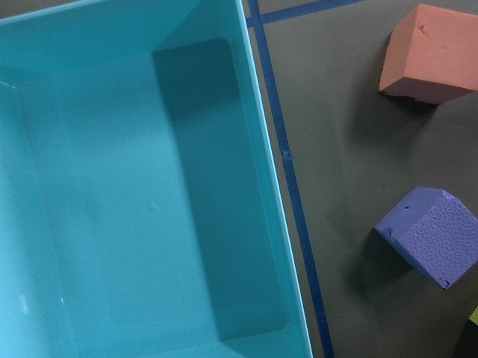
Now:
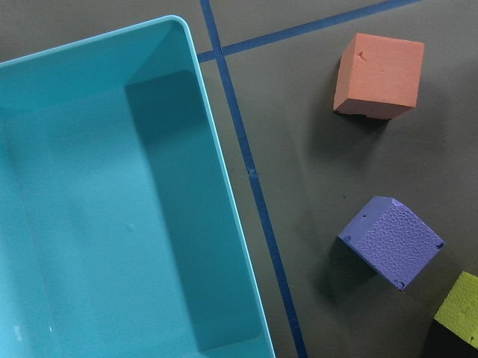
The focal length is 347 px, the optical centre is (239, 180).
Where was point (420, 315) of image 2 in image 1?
[455, 315]
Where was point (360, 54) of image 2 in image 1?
[421, 27]
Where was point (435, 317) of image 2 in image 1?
[470, 317]
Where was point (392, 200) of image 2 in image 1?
[443, 192]
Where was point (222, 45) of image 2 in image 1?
[262, 12]
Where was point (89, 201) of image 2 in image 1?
[108, 176]
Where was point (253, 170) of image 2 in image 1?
[287, 152]
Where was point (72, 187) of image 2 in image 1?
[91, 161]
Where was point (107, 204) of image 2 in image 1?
[128, 181]
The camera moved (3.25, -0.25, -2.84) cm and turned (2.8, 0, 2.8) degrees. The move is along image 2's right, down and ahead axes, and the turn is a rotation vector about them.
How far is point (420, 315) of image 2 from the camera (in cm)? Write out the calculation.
In image 1: (455, 315)
Lens distortion: small
With the camera's turn undone = (455, 315) rotated by (-2.8, 0, -2.8) degrees = (466, 324)
Parallax in x = 466 - 420 = 46 px
Pixels from centre = 466 - 239 = 227 px
Depth = (focal length · move right - pixels from centre · move ahead) / parallax = (347 · 3.25 - 227 · (-2.84)) / 46 = (1127.75 - (-644.68)) / 46 = 1772.43 / 46 = 38.5 cm
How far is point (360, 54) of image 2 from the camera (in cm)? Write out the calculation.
In image 1: (421, 27)
Lens distortion: small
With the camera's turn undone = (421, 27) rotated by (-2.8, 0, -2.8) degrees = (410, 38)
Parallax in x = 410 - 360 = 50 px
Pixels from centre = 410 - 239 = 171 px
Depth = (focal length · move right - pixels from centre · move ahead) / parallax = (347 · 3.25 - 171 · (-2.84)) / 50 = (1127.75 - (-485.64)) / 50 = 1613.39 / 50 = 32.3 cm
